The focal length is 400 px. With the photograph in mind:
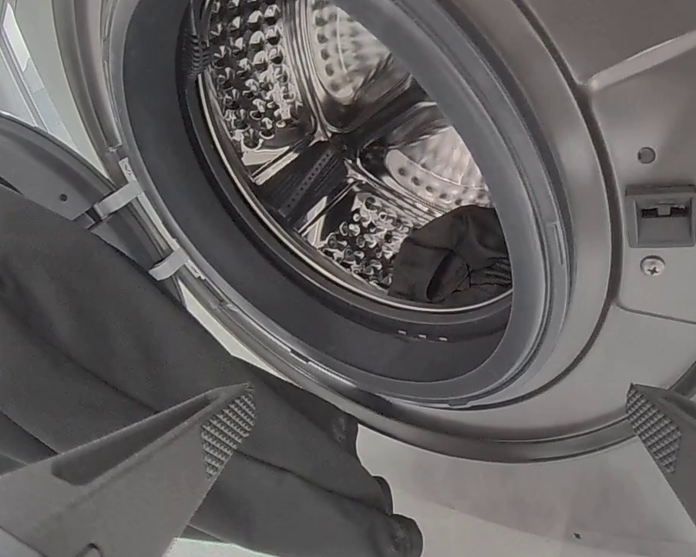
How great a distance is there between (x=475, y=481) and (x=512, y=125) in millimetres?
350

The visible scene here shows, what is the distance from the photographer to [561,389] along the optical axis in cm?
18.8

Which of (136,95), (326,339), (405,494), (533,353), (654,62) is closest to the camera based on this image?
(654,62)

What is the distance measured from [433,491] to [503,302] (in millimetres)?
325

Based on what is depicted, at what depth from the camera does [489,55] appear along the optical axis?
0.318ft

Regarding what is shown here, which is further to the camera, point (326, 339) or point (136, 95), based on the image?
point (326, 339)

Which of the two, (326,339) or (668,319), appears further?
(326,339)

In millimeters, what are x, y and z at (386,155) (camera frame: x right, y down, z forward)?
(50, -166, 525)

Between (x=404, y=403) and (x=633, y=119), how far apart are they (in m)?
0.282

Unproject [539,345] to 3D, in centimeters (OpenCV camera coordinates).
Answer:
(8.5, 3.3, 17.0)

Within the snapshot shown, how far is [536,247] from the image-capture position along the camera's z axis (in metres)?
0.132

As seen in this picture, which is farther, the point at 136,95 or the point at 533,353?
the point at 136,95

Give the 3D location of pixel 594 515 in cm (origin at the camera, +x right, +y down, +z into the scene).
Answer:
(19.7, 21.7, 28.9)

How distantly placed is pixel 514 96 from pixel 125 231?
34.7 cm

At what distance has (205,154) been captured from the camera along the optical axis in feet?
1.127

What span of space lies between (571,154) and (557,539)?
0.489 m

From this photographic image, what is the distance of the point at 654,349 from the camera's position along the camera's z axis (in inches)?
5.24

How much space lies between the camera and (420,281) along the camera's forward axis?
0.379 metres

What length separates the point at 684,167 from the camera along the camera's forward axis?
0.270ft

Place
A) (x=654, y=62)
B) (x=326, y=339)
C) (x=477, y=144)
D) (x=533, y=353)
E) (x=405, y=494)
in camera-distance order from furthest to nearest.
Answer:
(x=405, y=494), (x=326, y=339), (x=533, y=353), (x=477, y=144), (x=654, y=62)

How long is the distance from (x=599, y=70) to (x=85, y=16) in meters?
0.308

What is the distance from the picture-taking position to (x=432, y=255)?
374 millimetres

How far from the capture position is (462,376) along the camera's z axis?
0.237 meters
